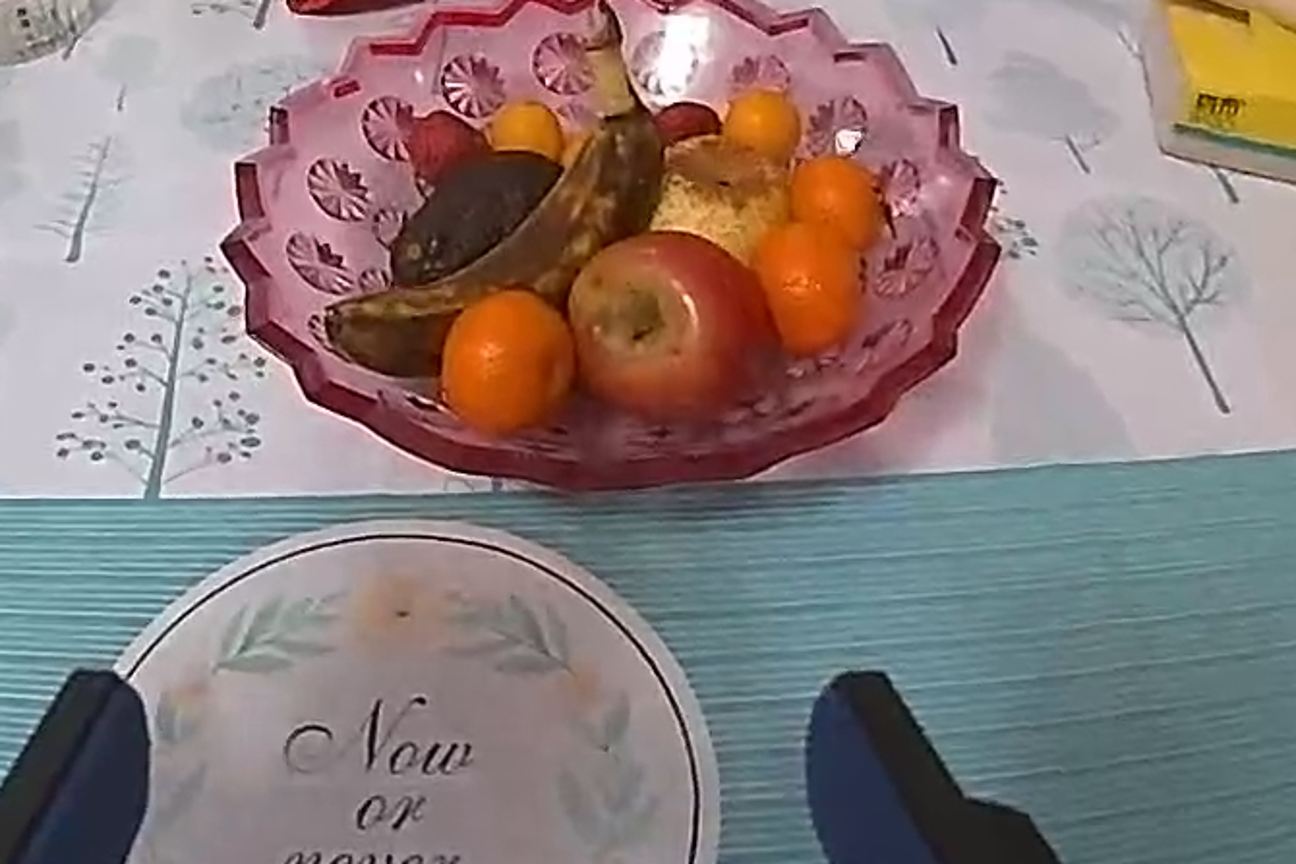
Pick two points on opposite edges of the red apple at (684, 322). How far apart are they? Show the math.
Physical size ~ 6.4 cm
Endpoints: (577, 358), (764, 296)
Size in the image = sqrt((764 - 577)**2 + (358 - 296)**2) = 197 px
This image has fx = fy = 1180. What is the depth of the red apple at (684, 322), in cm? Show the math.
Distance from the camera = focal length * physical size / size in the image = 1180 * 6.4 / 197 = 38.3 cm
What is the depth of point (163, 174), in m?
0.558
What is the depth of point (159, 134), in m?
0.579
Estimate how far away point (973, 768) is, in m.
0.329
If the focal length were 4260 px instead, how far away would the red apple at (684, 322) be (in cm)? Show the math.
Distance from the camera = focal length * physical size / size in the image = 4260 * 6.4 / 197 = 138.4 cm
